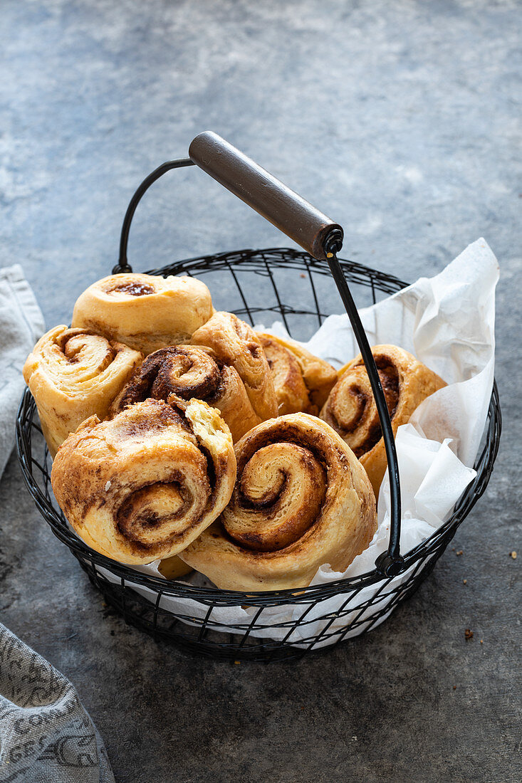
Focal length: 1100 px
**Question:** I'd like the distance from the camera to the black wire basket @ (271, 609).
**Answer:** The camera is 54.8 centimetres from the black wire basket @ (271, 609).

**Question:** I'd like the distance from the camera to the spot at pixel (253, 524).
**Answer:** The camera is 54.0 centimetres from the spot at pixel (253, 524).

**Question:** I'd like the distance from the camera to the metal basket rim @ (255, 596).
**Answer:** The camera is 53.6 centimetres from the metal basket rim @ (255, 596).

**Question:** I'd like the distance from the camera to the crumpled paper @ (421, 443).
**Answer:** The camera is 57.8 centimetres from the crumpled paper @ (421, 443).

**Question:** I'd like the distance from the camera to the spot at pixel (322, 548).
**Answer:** The camera is 52.8 centimetres from the spot at pixel (322, 548).

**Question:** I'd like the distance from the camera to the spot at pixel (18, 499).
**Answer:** The camera is 69.1 centimetres from the spot at pixel (18, 499).

